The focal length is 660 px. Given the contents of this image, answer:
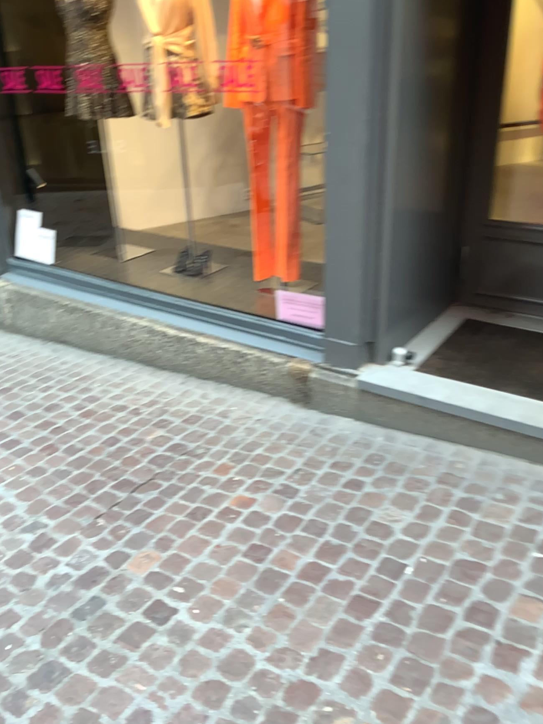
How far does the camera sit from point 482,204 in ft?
11.3

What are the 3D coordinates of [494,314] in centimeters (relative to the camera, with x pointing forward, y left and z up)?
(351, -118, 25)

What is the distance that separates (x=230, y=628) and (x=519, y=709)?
0.83m

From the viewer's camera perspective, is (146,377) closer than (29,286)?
Yes

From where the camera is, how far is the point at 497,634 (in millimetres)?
1879

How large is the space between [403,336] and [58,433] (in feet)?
5.71

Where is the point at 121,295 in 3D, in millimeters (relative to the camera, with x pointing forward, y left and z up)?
(3941, 890, 393)

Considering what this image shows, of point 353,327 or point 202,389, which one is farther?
point 202,389

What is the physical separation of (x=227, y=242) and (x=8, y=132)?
5.36 feet

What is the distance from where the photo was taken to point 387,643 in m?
1.89

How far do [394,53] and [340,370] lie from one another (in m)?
1.32

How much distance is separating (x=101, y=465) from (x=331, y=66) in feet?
6.21

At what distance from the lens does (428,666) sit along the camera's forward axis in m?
1.81

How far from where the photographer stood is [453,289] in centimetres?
366

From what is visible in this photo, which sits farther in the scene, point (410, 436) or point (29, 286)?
point (29, 286)

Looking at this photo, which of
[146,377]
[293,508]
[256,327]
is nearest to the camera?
[293,508]

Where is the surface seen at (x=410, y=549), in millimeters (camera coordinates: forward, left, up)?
(2237, -468, -635)

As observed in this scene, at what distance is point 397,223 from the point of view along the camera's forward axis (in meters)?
2.93

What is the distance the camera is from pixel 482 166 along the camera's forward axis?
337cm

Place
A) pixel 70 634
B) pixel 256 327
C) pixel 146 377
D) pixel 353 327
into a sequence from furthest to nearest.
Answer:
pixel 146 377
pixel 256 327
pixel 353 327
pixel 70 634

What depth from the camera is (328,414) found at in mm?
3082

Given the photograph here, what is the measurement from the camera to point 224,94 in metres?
3.07

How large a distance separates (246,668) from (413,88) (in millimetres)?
2283
